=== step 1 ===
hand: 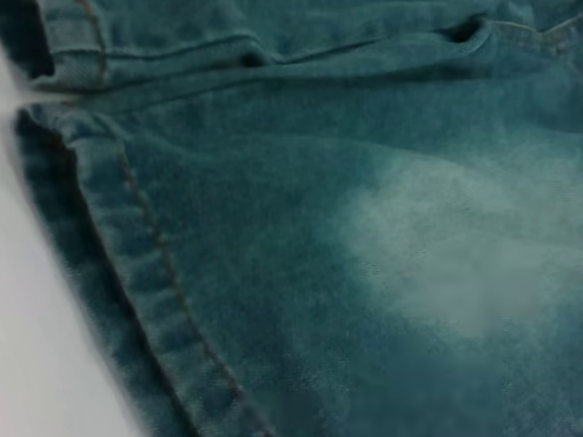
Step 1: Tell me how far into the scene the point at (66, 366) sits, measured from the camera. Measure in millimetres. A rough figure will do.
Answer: ~182 mm.
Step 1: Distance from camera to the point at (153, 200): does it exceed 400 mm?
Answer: No.
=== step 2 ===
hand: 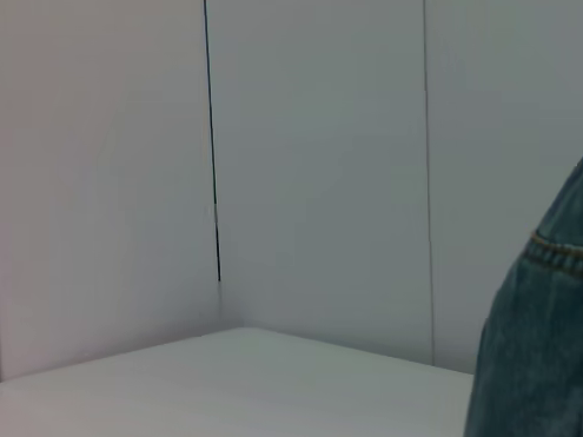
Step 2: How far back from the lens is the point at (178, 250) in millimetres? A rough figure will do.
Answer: ~1083 mm.
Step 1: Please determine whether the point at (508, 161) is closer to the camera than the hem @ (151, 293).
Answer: No.
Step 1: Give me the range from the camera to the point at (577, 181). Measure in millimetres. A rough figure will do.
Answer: ~348 mm.
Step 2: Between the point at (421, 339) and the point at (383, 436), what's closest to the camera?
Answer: The point at (383, 436).
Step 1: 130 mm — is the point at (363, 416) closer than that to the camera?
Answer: No.
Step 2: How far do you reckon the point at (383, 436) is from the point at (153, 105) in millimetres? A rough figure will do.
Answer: ~602 mm.
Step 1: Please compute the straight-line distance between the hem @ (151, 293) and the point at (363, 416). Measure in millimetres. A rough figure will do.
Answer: ~75 mm.
